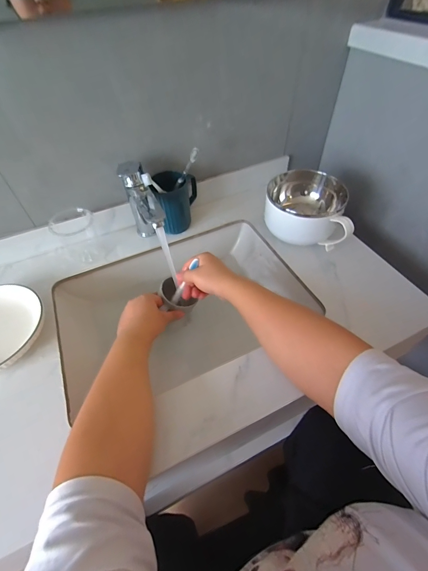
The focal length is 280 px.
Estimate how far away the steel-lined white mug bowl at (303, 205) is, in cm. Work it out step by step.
Endpoints: (265, 223), (353, 223)
Real span ~ 18.3 cm
Apparent span = 353 - 265 = 88 px
Distance = focal length * real span / apparent span = 280 * 18.3 / 88 = 58.2 cm
